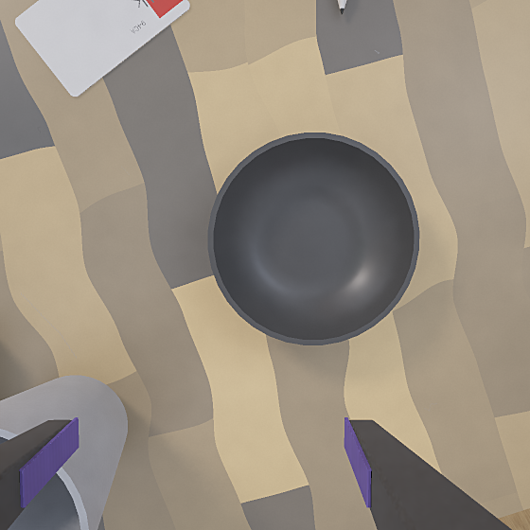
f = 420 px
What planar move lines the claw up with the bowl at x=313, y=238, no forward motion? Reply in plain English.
To point right at the bowl, I need to shift 4.2 cm right and 5.1 cm up.
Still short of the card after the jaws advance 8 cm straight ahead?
Yes
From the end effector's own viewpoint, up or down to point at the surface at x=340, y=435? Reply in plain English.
For pointing at the surface at x=340, y=435, the required shift in the wrist image is down.
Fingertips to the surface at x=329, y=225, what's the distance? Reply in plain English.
Measured from the fingertips, the surface at x=329, y=225 is 16.1 cm away.
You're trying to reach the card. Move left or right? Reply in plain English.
Relative to the gripper, the card is on the left.
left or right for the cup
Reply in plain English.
To grasp the cup, the jaws have to slide left.
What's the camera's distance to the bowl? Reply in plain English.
Judging by eye, the bowl is 24.7 cm from the camera.
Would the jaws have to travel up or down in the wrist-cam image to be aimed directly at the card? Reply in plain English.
Seen from the hand camera, aiming at the card calls for a shift up.
